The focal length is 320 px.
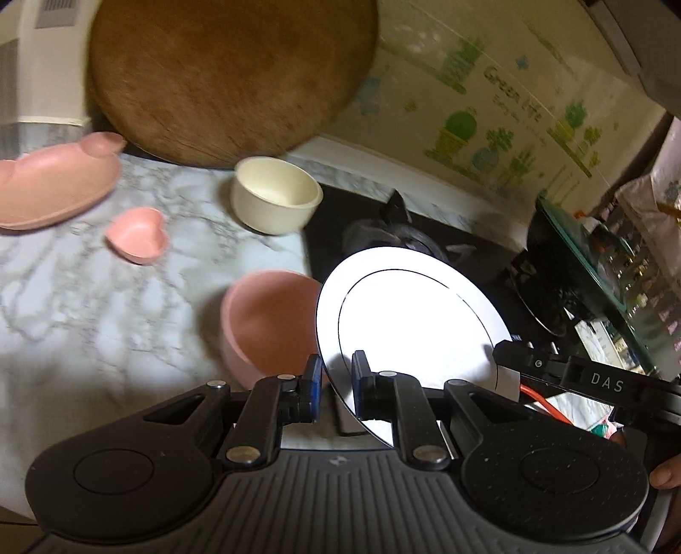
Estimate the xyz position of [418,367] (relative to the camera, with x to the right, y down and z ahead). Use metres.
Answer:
(0.048, 0.049, 0.181)

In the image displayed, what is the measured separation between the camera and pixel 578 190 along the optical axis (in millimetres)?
740

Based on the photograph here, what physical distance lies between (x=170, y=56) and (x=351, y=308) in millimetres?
366

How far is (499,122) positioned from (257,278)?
0.62 metres

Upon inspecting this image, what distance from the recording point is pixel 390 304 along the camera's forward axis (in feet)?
0.64

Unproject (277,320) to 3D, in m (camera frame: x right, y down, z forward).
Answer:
(-0.056, 0.034, 0.295)

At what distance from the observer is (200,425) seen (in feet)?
0.22

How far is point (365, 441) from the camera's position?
262mm

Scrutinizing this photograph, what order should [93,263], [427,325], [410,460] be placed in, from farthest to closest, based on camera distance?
[93,263] → [427,325] → [410,460]

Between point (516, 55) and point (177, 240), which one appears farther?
point (516, 55)

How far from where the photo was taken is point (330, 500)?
4.7 centimetres

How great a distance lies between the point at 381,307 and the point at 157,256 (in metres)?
0.23

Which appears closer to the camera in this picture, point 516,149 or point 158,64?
point 158,64

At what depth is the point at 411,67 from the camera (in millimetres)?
464

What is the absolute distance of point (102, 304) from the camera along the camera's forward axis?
23.3 cm

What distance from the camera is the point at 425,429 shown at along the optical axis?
0.224ft

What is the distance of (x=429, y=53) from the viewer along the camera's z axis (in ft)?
1.45

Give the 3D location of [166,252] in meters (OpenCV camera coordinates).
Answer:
(-0.181, -0.032, 0.303)

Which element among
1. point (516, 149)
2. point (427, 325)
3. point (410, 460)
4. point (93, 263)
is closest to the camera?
point (410, 460)

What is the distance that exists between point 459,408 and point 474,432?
0.01m

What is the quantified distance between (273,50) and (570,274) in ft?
1.94

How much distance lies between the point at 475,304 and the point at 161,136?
429 mm

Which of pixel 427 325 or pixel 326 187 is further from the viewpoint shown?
pixel 326 187
